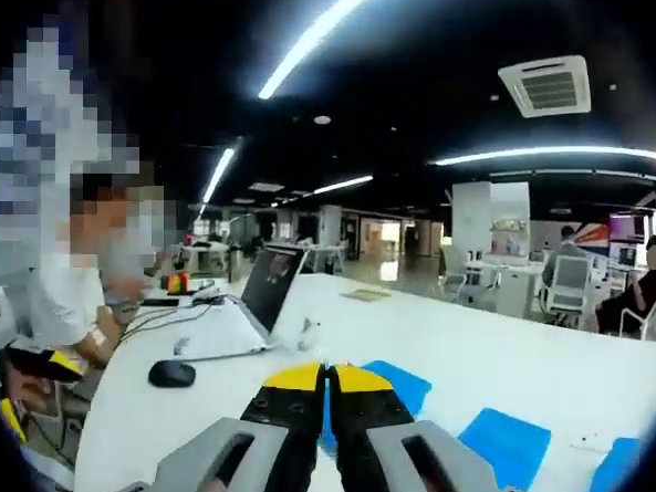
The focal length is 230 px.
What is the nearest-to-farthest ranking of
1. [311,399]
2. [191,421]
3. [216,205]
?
[311,399] → [191,421] → [216,205]

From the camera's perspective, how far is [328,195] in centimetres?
497.9

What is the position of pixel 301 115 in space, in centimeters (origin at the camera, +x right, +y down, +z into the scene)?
(-34.9, -174.1, 275.6)

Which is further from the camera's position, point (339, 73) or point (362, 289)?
point (339, 73)

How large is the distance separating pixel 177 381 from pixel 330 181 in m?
4.782

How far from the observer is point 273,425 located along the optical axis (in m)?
0.057

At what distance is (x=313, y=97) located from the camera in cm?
234.7

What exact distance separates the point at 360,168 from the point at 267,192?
2063mm

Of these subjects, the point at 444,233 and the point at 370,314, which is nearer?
the point at 370,314

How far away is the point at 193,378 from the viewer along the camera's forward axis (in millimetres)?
316

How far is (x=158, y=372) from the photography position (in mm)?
287

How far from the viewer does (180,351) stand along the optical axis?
1.312 ft

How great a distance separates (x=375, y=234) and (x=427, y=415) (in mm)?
4595

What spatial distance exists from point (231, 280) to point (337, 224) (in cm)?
375.8

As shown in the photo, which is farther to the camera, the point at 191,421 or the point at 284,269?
the point at 284,269

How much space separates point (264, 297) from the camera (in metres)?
0.606

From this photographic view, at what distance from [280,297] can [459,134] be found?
330.1 cm

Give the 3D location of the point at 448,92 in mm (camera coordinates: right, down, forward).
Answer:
(1266, -1635, 1828)

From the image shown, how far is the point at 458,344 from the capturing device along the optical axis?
1.682 feet

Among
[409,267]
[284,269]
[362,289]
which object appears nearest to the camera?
[284,269]

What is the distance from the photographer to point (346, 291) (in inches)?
46.06

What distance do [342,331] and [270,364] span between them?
26.8 cm

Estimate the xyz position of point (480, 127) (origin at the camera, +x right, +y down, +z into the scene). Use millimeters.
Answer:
(1975, -1557, 2271)
